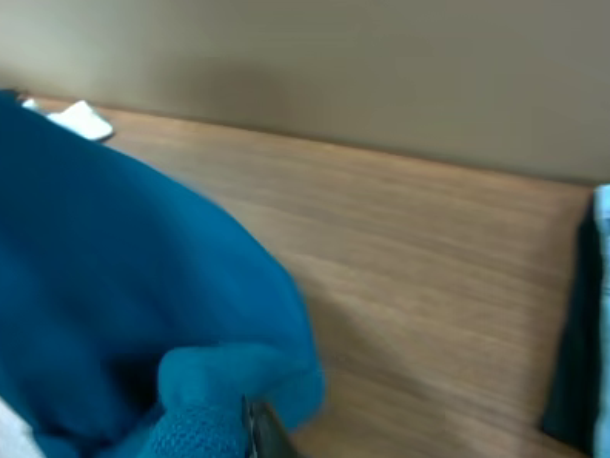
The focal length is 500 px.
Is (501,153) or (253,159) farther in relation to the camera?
(253,159)

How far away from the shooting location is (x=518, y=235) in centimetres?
46.7

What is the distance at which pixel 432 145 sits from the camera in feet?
1.66

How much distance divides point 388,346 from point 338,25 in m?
0.27

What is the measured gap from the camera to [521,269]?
44.9 cm

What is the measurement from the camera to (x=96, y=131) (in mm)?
603

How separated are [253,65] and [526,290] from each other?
0.32 m

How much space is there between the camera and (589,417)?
0.36 meters

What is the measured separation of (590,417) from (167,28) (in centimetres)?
47.3

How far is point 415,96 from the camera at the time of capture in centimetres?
45.3

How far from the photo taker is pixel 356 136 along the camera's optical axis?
53.1 centimetres

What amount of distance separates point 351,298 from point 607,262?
191mm

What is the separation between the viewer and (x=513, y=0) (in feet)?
1.14

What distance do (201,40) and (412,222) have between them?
266 mm

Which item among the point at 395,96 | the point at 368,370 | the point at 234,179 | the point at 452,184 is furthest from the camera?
the point at 234,179

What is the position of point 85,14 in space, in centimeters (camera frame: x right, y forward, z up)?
(-22.6, 49.2, 22.2)

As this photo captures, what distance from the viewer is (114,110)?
0.63m

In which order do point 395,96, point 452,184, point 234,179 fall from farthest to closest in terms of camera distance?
1. point 234,179
2. point 452,184
3. point 395,96

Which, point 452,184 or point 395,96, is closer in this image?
point 395,96

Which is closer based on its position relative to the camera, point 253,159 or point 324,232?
point 324,232

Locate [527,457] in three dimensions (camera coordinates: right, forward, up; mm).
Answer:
(156, 372, -162)

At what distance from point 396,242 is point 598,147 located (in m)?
0.18

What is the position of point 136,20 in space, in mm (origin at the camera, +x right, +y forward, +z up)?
(-167, 477, 206)
